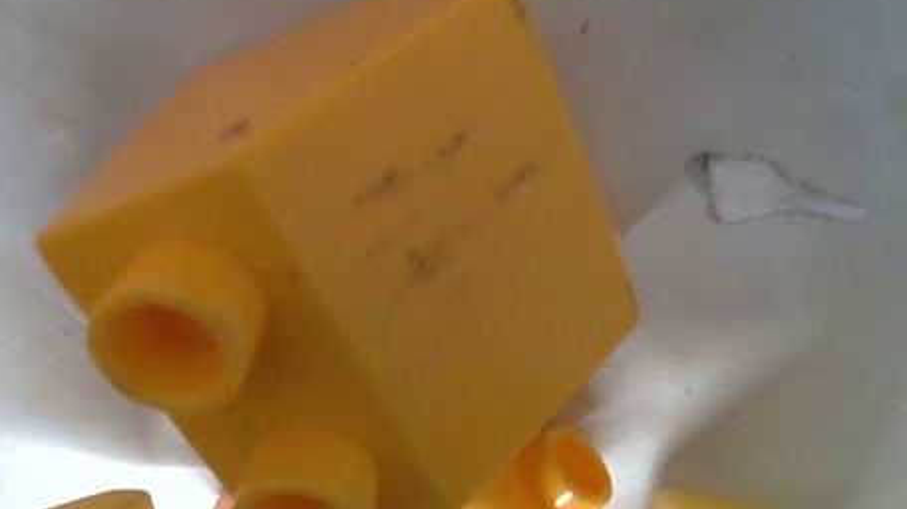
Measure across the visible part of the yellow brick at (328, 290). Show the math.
True span: about 3.5 cm
Edge pixels: (125, 390), (586, 164)
Span in the image = sqrt((586 - 125)^2 + (390 - 164)^2) = 513 px
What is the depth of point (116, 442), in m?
0.100
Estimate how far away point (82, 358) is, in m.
0.092
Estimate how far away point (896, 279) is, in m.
0.075
